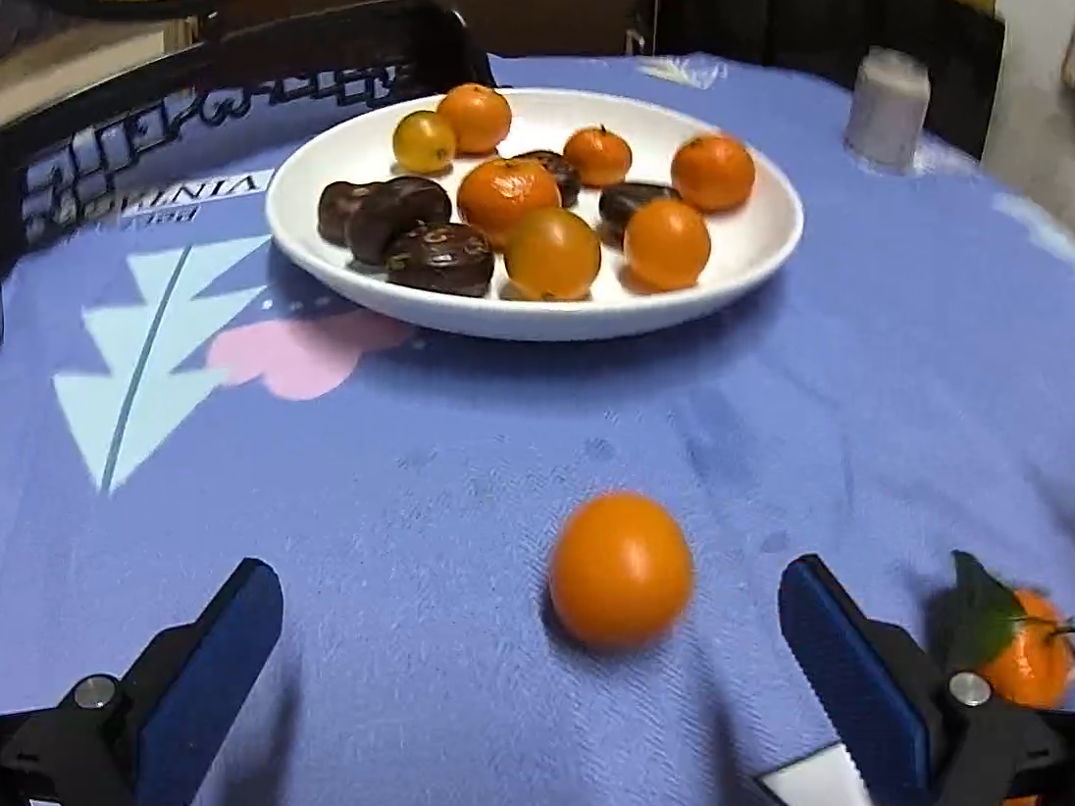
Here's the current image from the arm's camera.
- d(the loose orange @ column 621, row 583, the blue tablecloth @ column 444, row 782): 6 cm
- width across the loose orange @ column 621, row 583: 3 cm
